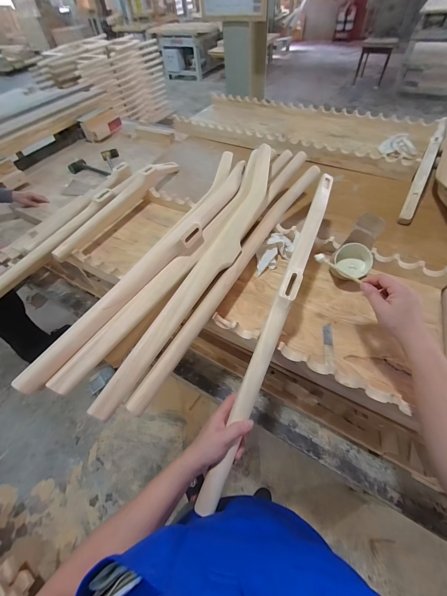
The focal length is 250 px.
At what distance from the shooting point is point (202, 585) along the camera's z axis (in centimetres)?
20.2

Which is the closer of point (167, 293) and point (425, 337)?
point (425, 337)

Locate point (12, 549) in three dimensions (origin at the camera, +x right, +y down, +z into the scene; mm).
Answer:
(-883, 1054, 1035)

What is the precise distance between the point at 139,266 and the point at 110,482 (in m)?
1.200

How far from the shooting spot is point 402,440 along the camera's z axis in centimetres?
54.6

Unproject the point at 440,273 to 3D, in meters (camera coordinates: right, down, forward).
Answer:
(0.476, -0.054, 0.540)

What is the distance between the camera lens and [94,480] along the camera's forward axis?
117.2cm

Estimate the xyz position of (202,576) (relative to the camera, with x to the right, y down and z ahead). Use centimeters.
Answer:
(-1.8, 23.8, 21.1)

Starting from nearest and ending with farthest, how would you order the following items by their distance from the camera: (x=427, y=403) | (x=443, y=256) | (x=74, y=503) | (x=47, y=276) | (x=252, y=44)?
1. (x=427, y=403)
2. (x=443, y=256)
3. (x=47, y=276)
4. (x=74, y=503)
5. (x=252, y=44)

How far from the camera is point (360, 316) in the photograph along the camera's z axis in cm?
54.1

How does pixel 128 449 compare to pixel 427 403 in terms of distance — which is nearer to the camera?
pixel 427 403

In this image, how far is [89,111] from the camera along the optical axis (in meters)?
1.626

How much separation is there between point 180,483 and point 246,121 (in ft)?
4.977

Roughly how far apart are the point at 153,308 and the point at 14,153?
159.0 cm

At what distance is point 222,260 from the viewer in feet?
1.787

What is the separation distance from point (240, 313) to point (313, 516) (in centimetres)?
106.5

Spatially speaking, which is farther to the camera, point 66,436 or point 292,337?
point 66,436

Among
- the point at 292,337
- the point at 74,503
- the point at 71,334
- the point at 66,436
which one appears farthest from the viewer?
the point at 66,436

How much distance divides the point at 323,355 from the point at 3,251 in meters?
1.038

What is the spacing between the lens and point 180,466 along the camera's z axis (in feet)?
1.253

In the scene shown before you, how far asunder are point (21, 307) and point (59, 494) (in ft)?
3.031

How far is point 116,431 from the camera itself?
1.304 m

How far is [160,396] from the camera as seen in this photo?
4.400ft
